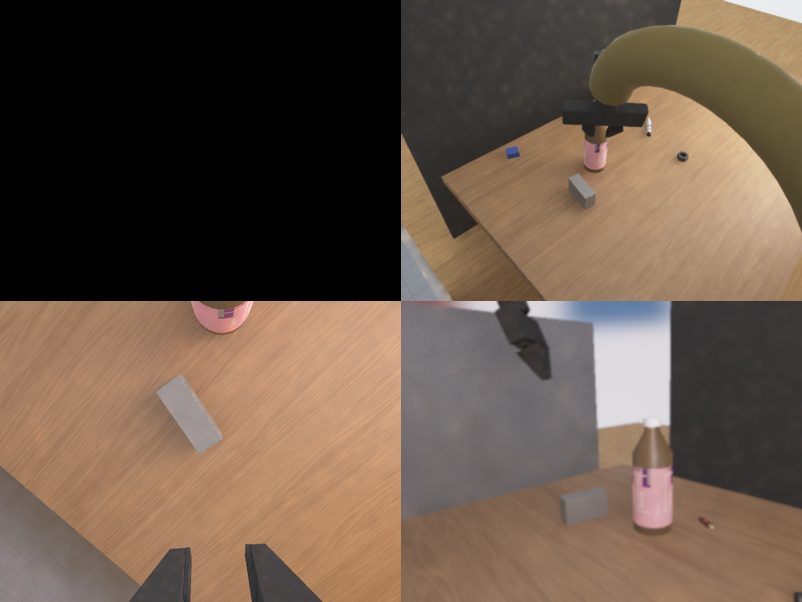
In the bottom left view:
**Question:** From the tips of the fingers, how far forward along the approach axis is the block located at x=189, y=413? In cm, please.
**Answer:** For the fingertips to be even with the block located at x=189, y=413, the arm must advance 22 centimetres.

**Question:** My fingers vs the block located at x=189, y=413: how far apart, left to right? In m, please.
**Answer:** Laterally, the block located at x=189, y=413 lies away from the gripper tips by 0.02 metres to the left.

